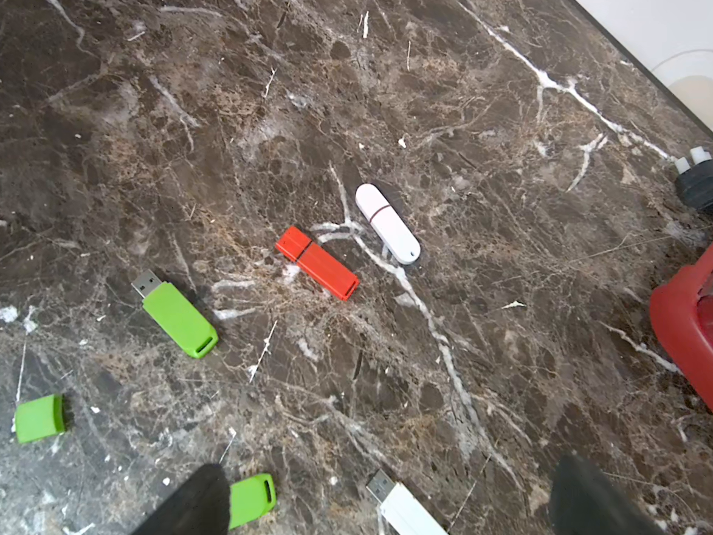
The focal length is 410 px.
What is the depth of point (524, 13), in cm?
37.6
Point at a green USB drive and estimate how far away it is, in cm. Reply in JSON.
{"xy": [171, 309], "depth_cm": 22.9}
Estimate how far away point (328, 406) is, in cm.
23.9
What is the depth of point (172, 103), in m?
0.275
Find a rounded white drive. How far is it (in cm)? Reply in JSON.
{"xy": [373, 205], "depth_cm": 27.6}
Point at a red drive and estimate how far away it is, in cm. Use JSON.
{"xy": [296, 245], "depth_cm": 25.6}
